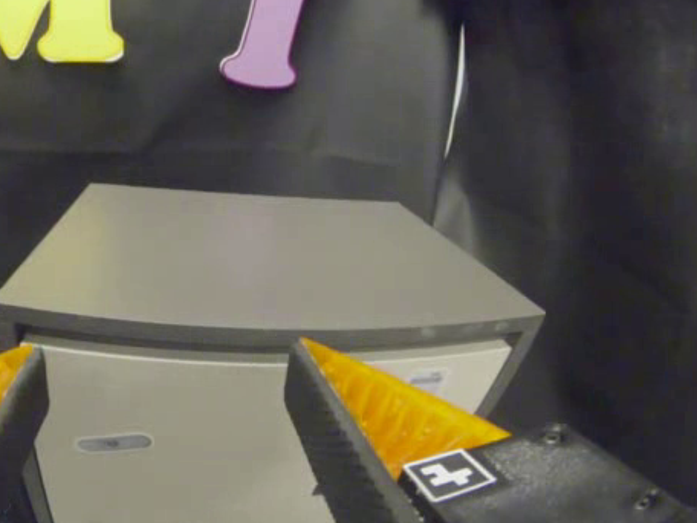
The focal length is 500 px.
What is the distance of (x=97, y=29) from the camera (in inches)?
24.07

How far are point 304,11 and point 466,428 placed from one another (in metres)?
0.806

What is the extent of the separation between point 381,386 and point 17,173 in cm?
77.2

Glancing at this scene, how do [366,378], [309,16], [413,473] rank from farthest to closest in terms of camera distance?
[309,16], [366,378], [413,473]

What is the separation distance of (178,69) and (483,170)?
550 mm

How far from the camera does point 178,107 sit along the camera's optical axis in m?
0.717

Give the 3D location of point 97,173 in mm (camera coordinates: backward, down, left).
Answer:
(-711, -156, 396)

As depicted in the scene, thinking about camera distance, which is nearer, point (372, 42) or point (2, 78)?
point (2, 78)

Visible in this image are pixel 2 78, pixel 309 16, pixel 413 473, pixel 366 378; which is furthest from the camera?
pixel 309 16

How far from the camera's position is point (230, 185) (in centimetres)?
79.8

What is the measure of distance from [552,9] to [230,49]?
53.3cm

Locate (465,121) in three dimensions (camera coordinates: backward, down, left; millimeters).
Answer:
(-866, -271, -224)

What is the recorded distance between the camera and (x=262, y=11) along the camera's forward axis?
70.2 cm

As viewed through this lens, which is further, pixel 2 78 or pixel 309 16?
pixel 309 16

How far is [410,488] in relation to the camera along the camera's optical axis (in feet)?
0.288

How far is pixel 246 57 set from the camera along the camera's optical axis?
28.54 inches

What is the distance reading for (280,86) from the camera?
0.767m

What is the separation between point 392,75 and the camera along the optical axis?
80.1cm

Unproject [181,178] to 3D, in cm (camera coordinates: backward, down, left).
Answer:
(-76.4, -15.3, 26.8)

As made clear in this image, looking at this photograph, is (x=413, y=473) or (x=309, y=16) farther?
(x=309, y=16)

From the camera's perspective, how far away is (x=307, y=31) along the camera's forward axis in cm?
74.7

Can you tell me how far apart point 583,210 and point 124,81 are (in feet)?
2.413

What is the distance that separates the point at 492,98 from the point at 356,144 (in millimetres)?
258
